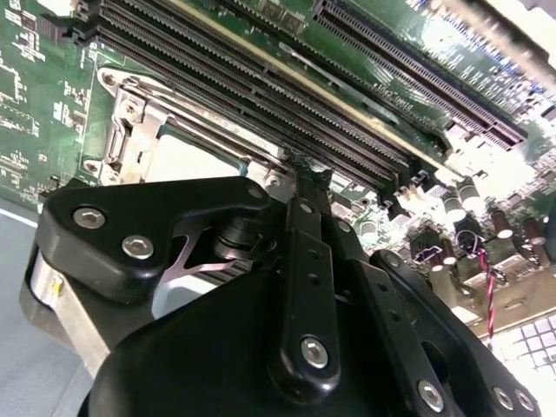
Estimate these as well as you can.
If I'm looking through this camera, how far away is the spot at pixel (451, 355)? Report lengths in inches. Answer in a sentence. The estimated depth of the spot at pixel (451, 355) from the camera is 3.5 inches.
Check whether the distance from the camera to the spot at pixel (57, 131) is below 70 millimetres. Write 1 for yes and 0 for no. 0
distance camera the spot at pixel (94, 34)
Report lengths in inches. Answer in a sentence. The estimated depth of the spot at pixel (94, 34) from the camera is 4.8 inches.
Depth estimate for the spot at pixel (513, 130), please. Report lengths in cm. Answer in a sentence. The spot at pixel (513, 130) has a depth from the camera of 12.2 centimetres.
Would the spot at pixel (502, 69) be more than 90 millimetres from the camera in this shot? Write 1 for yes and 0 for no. 1
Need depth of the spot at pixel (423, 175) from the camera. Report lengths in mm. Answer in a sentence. The spot at pixel (423, 175) lies at roughly 137 millimetres from the camera.
